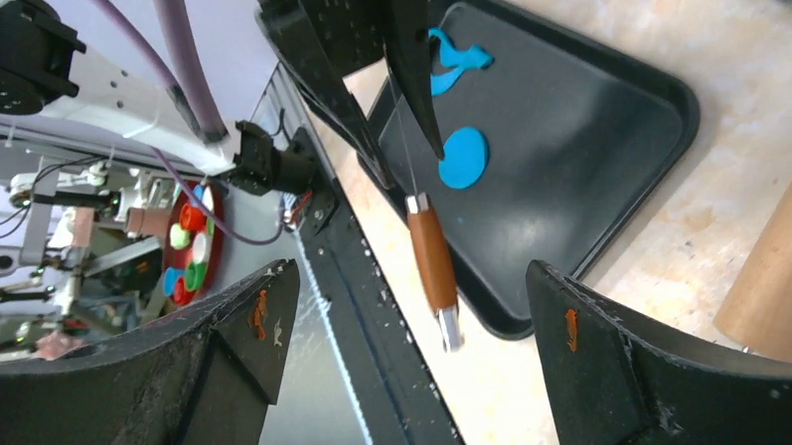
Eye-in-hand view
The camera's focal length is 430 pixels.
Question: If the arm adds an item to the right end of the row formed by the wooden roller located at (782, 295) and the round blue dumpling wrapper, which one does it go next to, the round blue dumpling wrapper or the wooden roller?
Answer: The wooden roller.

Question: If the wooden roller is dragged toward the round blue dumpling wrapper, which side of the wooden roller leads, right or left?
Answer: Left.

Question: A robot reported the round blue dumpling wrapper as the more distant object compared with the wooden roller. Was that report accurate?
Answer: Yes.

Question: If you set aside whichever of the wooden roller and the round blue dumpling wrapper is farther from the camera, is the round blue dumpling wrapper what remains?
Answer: No.

